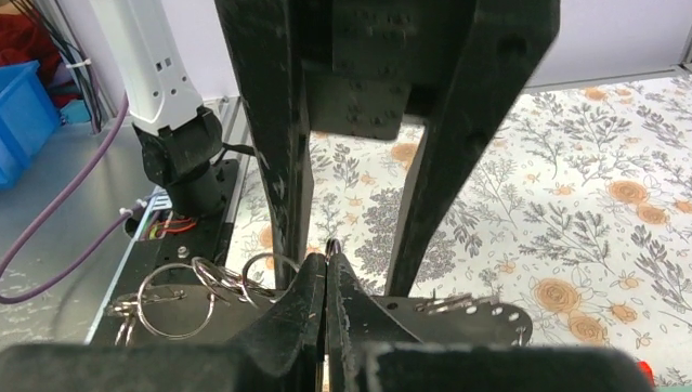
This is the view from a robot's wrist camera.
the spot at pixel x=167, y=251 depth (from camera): 0.54 m
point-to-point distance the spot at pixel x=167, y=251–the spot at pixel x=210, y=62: 0.39 m
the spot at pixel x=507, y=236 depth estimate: 0.51 m
